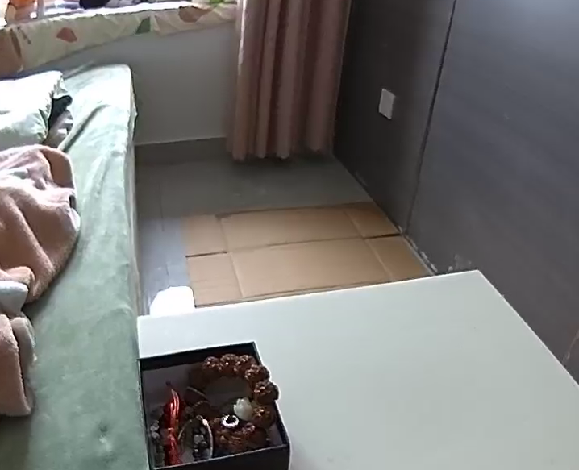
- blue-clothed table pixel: Not in the image.
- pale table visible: Yes.
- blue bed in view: No.
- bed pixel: [87, 359]
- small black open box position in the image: [214, 427]
